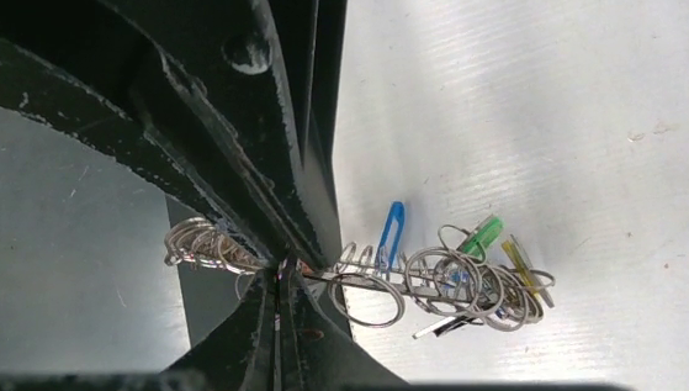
Of the spot at (194, 67) and the spot at (660, 302), the shallower in depth is the spot at (194, 67).
Out of the spot at (24, 284) and the spot at (591, 258), the one further from the camera is the spot at (24, 284).
Along the camera's viewing axis, the spot at (175, 30) is 0.08 m out.
In camera coordinates, the spot at (228, 183) has a depth of 0.11 m.
From the lens, the spot at (471, 121) is about 0.34 m away.
